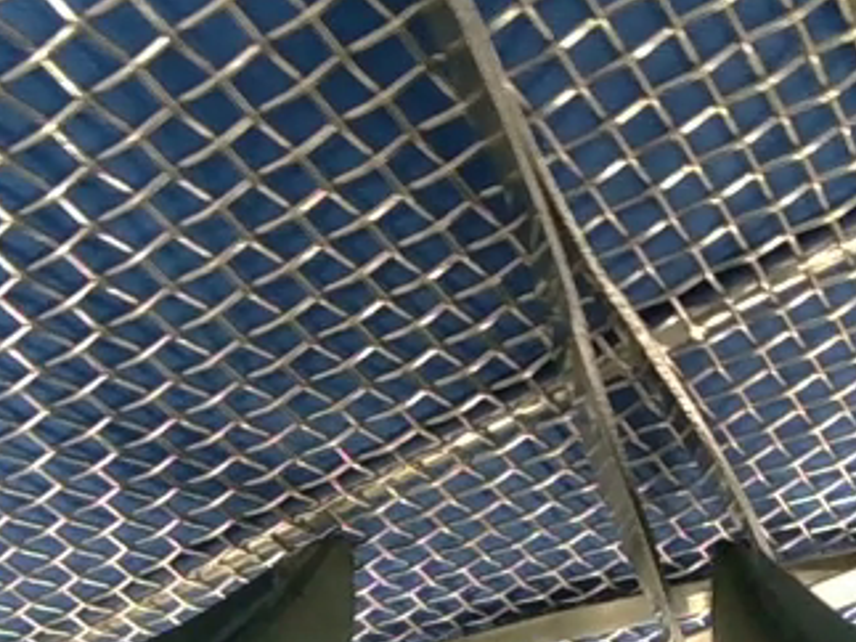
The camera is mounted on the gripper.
So how far away from us is the point seen at (581,343) in this picture? No need to be exact. Reply in plain English.
Measured from the camera, the point seen at (581,343) is 0.12 metres away.

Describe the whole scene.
Silvery woven metal mesh fills the view, with a blue surface showing through its openings. Long metal strips or bars run across the mesh, two of them close together on the right side. Two dark, pointed shapes, probably the gripper's fingertips, poke in from the bottom edge.

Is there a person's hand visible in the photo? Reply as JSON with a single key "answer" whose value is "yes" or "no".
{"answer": "no"}

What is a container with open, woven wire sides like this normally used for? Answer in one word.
Storage

